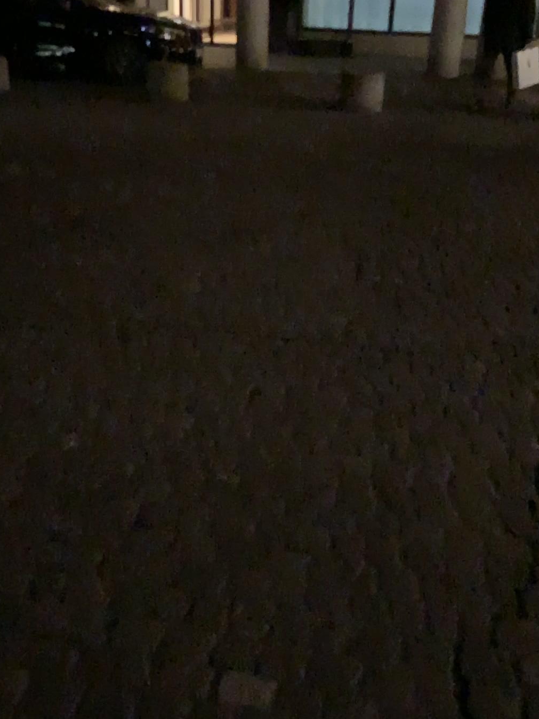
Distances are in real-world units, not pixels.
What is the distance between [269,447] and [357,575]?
626 millimetres

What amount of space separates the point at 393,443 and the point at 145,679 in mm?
1164

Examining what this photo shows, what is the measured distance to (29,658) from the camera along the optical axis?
1659 millimetres

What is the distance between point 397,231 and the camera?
4.80m

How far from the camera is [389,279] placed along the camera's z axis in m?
4.01

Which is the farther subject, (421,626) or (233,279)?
(233,279)

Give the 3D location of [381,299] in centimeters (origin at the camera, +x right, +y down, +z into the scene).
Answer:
(49, -26, 375)

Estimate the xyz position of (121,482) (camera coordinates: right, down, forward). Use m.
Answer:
(-0.39, 0.33, 2.27)

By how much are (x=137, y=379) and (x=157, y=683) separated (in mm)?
1398

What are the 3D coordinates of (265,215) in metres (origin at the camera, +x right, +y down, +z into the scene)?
(-0.02, -0.83, 5.00)

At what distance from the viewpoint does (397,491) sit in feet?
7.53

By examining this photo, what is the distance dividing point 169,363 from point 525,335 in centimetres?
145

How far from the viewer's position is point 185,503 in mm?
2197

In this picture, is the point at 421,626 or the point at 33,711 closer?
the point at 33,711

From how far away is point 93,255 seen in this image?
4.20 m

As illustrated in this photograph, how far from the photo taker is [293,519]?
214cm

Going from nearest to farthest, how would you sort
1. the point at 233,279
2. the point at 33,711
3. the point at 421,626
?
the point at 33,711, the point at 421,626, the point at 233,279

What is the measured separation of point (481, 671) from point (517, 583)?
326 millimetres

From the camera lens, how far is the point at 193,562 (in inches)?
77.3

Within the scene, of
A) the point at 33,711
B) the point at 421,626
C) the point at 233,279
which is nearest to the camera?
the point at 33,711

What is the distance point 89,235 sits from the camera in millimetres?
4526

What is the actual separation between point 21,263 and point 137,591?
2528 mm
